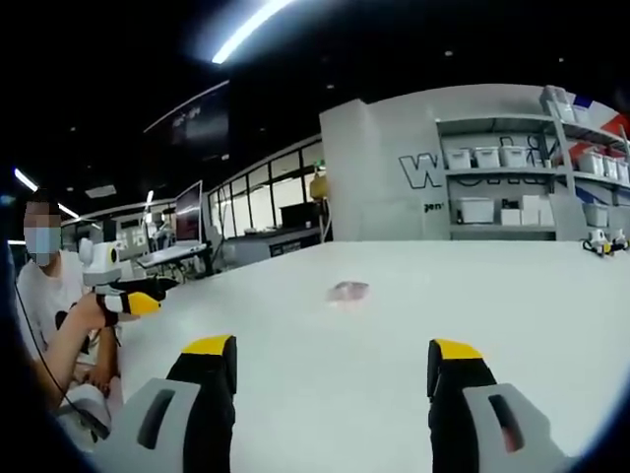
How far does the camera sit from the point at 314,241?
3.006 meters

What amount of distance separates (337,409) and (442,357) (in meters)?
0.143

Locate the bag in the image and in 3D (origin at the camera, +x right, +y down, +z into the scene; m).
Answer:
(349, 291), at (0.050, 0.097, 0.437)

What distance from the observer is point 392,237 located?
1350 millimetres

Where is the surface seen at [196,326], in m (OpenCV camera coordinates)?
(-0.266, 0.165, 0.342)

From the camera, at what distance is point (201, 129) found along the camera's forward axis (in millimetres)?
602

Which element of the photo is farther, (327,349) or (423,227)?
(423,227)

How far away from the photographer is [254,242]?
2439 millimetres

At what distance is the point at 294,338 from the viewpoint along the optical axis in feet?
1.002

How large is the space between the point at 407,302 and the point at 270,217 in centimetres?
459.6

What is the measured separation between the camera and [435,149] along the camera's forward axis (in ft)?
7.334

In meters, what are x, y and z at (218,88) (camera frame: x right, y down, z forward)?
(-0.426, -0.618, 0.557)

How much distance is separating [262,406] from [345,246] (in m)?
0.995

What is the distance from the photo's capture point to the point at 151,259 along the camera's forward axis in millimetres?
573

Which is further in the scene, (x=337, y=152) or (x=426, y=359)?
(x=337, y=152)

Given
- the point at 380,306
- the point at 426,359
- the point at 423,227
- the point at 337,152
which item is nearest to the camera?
the point at 426,359

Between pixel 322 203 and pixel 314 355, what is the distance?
2.725 m

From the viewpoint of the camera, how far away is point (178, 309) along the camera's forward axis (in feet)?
1.388
